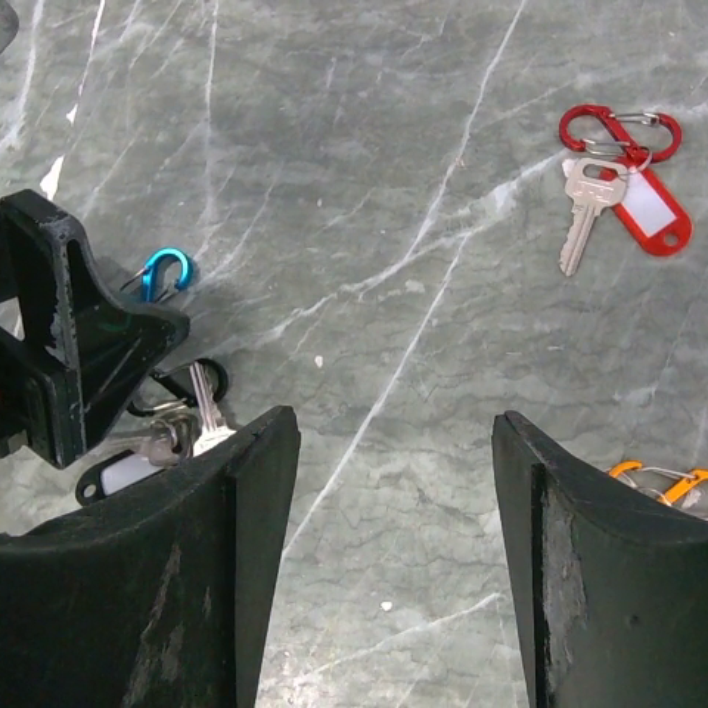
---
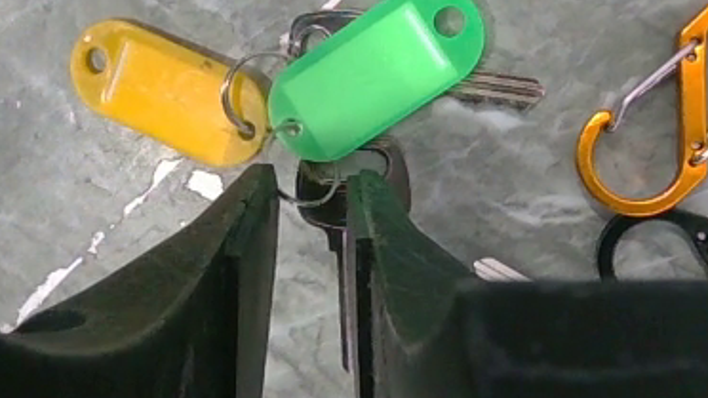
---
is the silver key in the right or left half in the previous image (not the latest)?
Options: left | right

right

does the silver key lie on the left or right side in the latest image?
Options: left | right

right

